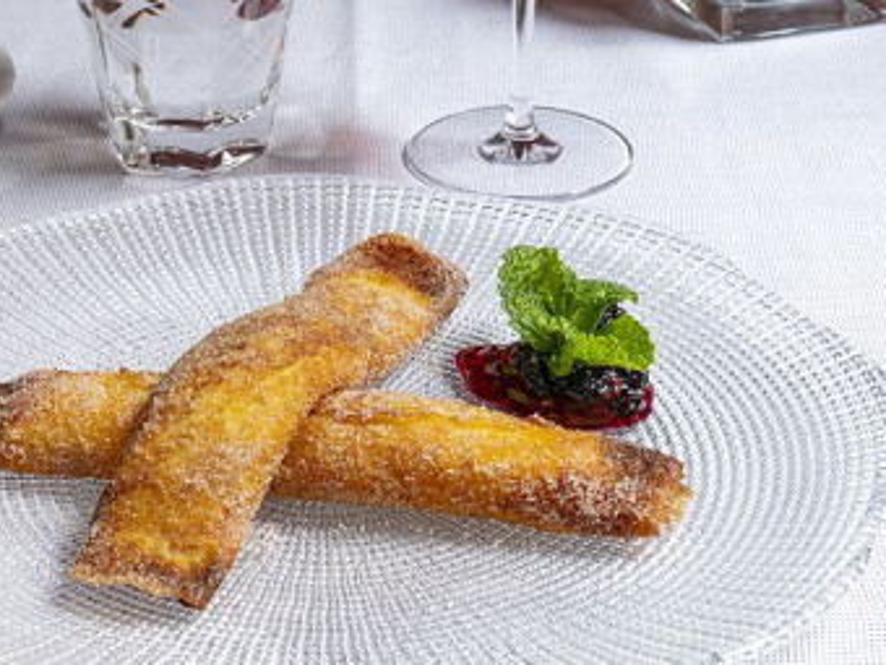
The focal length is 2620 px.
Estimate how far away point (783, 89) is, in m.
0.81
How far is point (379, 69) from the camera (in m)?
0.84
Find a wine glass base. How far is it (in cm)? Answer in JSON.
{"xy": [527, 173], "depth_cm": 75.9}
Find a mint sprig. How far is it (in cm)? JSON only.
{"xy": [569, 314], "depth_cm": 62.0}
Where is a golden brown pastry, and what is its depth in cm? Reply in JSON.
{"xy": [350, 455], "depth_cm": 57.1}
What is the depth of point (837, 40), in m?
0.84
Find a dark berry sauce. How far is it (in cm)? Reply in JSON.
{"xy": [556, 392], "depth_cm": 60.9}
